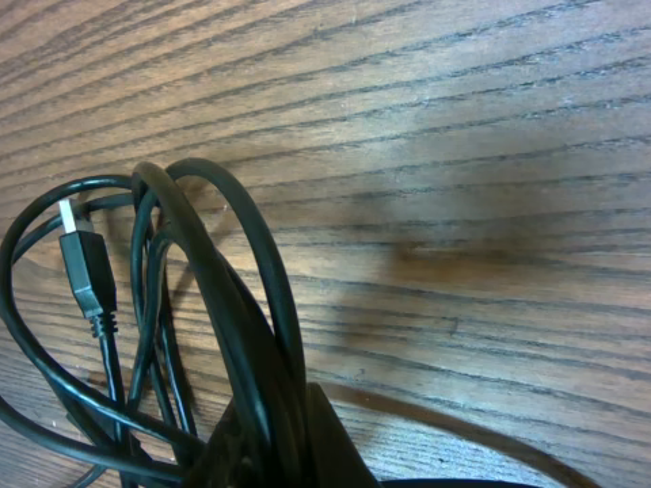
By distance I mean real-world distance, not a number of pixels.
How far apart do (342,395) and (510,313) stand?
0.186 ft

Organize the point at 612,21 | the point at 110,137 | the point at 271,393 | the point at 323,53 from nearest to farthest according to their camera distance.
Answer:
the point at 271,393
the point at 612,21
the point at 323,53
the point at 110,137

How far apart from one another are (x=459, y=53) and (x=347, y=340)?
0.087 m

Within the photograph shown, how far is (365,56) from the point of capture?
0.400 ft

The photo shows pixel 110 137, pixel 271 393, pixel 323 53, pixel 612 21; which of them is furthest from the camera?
pixel 110 137

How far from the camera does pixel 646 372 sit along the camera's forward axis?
0.113 m

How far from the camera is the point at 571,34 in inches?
4.19

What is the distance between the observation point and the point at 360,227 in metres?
0.130

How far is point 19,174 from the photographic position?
0.569 ft

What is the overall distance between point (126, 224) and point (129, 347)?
0.049 meters

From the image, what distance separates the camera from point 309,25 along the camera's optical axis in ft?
0.411

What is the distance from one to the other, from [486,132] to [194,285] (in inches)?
4.12

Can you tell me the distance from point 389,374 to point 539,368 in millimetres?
40

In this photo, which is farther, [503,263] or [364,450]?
[364,450]

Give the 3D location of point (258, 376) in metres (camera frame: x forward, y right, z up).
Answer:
(0.069, -0.011, -0.021)

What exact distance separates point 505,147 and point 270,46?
73mm

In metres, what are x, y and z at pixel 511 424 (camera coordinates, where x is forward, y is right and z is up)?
(0.125, 0.051, -0.050)

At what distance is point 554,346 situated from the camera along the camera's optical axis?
0.119 m

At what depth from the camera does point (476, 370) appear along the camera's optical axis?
0.126 m

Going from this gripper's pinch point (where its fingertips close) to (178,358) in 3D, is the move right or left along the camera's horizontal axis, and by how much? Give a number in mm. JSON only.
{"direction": "left", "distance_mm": 48}

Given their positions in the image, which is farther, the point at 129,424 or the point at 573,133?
the point at 129,424

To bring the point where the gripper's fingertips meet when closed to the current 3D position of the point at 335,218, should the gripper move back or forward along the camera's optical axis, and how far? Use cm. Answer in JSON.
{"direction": "forward", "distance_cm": 3.7}

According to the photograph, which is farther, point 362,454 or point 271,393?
point 362,454

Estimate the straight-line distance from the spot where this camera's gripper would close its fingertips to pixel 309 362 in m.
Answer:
0.049

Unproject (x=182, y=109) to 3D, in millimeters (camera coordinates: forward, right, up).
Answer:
(143, -48, 45)

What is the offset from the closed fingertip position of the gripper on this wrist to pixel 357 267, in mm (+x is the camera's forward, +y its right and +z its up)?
(38, 16, 27)

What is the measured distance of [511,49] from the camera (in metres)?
0.111
